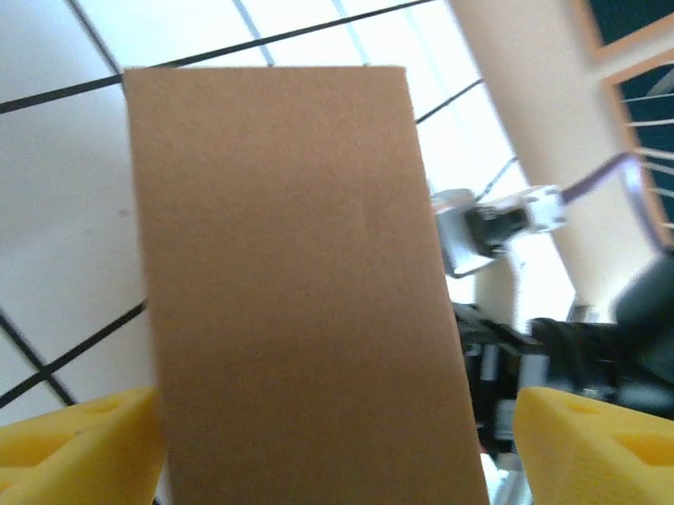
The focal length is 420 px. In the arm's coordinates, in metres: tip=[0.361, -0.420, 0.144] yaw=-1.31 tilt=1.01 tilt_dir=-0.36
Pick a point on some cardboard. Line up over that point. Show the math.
Cardboard: at (284, 415)
Going straight down, the gripper lands at: (141, 393)
Offset right in the image ≈ -0.021 m, after correcting for the viewing angle (in raw pixels, the point is right of the landing spot)
Offset up in the image ≈ 0.000 m
Image right, in the arm's axes = (cos(yaw), sin(yaw)) = (cos(-1.31), sin(-1.31)) = (0.258, -0.966)
Image up, in the arm's axes = (-sin(yaw), cos(yaw)) = (0.966, 0.258)
Move = offset right · image right + offset up · image up = -0.021 · (0.258, -0.966) + 0.000 · (0.966, 0.258) = (-0.005, 0.020) m
New position = tip + move = (0.361, -0.420) + (-0.005, 0.020) = (0.356, -0.400) m
Distance to move = √((-0.005)² + 0.020²) = 0.021 m
Lined up already (within 0.02 m)? 0.021 ≥ 0.02, so no
